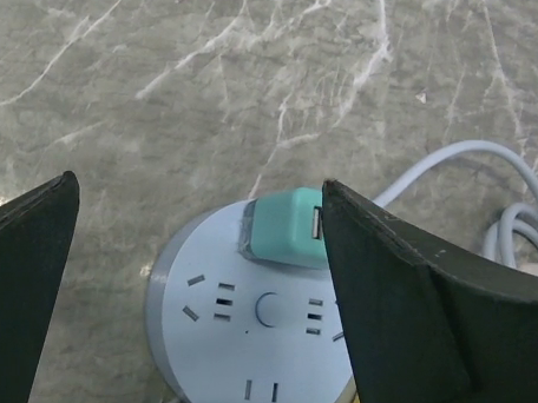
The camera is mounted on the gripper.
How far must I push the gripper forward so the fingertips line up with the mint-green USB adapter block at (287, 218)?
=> Around 0.5 cm.
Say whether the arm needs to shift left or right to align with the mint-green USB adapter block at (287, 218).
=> Right.
